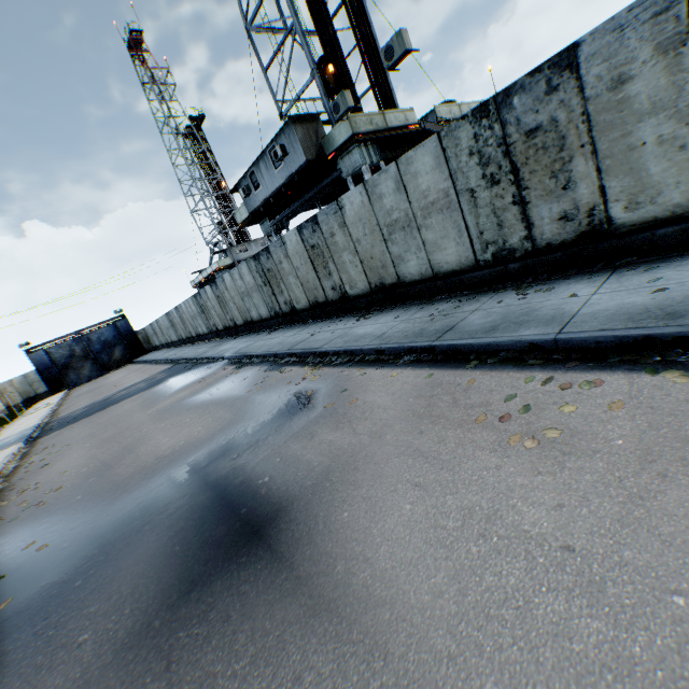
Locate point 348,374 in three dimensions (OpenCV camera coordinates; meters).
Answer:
(0.07, 0.57, 6.65)

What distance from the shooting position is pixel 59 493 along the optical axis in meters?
6.73

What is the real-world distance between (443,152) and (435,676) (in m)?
8.07

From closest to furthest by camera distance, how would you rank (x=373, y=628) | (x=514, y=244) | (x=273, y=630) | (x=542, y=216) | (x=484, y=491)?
1. (x=373, y=628)
2. (x=273, y=630)
3. (x=484, y=491)
4. (x=542, y=216)
5. (x=514, y=244)

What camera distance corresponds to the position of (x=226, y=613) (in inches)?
102

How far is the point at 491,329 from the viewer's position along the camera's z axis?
17.4 feet

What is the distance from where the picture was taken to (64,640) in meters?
2.98

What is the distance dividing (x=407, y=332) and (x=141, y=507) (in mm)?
5301

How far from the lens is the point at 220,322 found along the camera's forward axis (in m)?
22.5

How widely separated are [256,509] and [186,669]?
1.43 metres

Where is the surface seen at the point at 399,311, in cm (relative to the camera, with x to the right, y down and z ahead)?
(147, -87, 912)

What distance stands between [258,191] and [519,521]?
2013 cm

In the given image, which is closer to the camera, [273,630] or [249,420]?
[273,630]

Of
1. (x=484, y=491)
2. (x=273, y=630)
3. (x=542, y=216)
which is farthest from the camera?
(x=542, y=216)

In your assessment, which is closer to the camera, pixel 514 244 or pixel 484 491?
pixel 484 491

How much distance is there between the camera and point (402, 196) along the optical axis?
841cm

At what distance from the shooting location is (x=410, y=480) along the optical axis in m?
3.15

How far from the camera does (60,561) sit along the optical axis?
4.26 meters

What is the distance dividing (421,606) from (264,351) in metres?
10.2

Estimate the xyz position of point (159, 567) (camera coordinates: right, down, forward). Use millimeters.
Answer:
(-1815, 2196, 3387)

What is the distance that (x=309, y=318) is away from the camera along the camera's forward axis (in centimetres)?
1398

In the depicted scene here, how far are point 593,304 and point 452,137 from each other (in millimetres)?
4434

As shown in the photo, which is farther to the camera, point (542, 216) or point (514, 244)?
point (514, 244)
